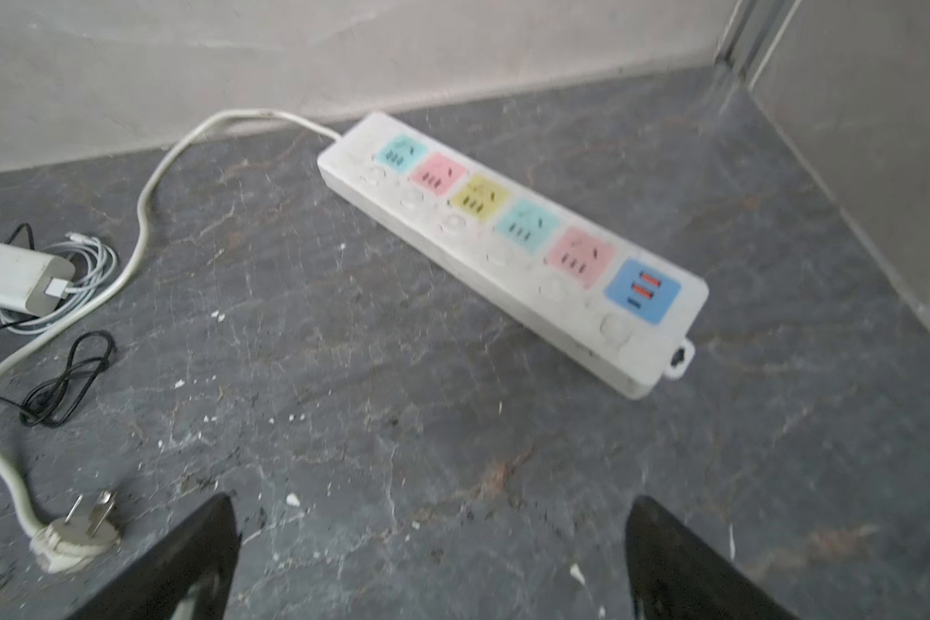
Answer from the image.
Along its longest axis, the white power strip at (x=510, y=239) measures 0.313 meters.
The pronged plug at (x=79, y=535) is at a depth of 0.225 meters.
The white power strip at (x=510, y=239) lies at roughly 0.276 meters from the camera.
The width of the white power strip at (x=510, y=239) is 0.083 meters.
